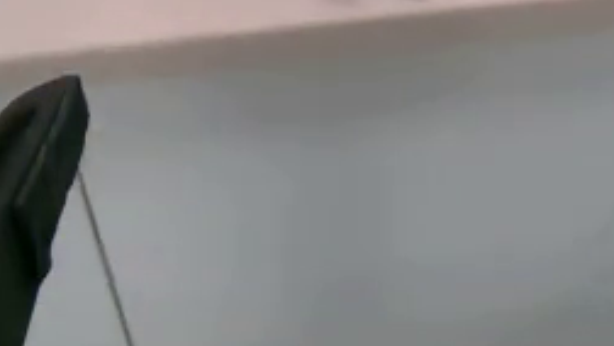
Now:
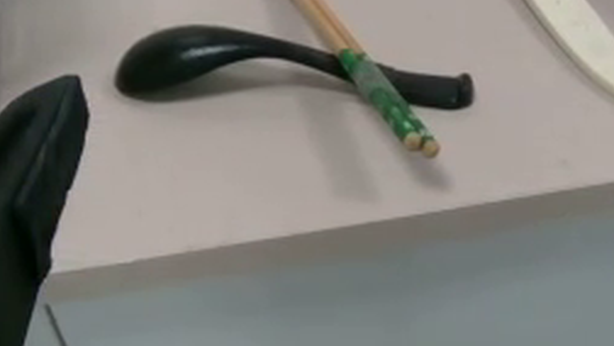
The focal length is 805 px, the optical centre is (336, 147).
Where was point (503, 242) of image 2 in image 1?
[474, 62]
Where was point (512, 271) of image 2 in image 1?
[483, 96]
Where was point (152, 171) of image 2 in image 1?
out of view
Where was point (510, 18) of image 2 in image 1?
out of view
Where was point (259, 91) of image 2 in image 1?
out of view
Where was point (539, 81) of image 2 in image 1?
out of view
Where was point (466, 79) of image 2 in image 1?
out of view
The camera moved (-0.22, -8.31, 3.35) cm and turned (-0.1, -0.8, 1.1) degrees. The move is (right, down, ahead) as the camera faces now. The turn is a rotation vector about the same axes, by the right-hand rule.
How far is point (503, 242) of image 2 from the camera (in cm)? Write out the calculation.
In image 1: (474, 62)
Lens distortion: small
With the camera's turn undone = (474, 62) rotated by (0.1, 0.8, -1.1) degrees = (484, 58)
Shift in y = 58 − 242 = -184 px
Pixels from centre = 58 − 147 = -89 px
Depth = (focal length × move down − pixels from centre × move ahead) ÷ shift = (805 × (-8.31) − (-89) × 3.35) ÷ (-184) = (-6689.55 − (-298.15)) ÷ (-184) = -6391.4 ÷ (-184) = 34.7 cm
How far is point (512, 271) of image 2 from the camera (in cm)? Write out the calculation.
In image 1: (483, 96)
Lens distortion: small
With the camera's turn undone = (483, 96) rotated by (0.1, 0.8, -1.1) degrees = (494, 92)
Shift in y = 92 − 271 = -179 px
Pixels from centre = 92 − 147 = -55 px
Depth = (focal length × move down − pixels from centre × move ahead) ÷ shift = (805 × (-8.31) − (-55) × 3.35) ÷ (-179) = (-6689.55 − (-184.25)) ÷ (-179) = -6505.3 ÷ (-179) = 36.3 cm
